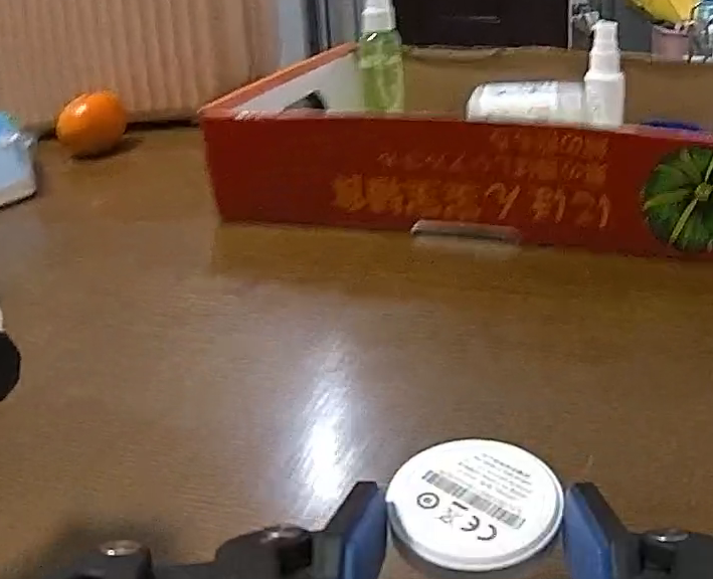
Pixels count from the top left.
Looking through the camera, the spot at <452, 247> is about 40 centimetres away.
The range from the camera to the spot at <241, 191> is 45 centimetres.
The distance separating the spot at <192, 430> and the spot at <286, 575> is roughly 19 centimetres.
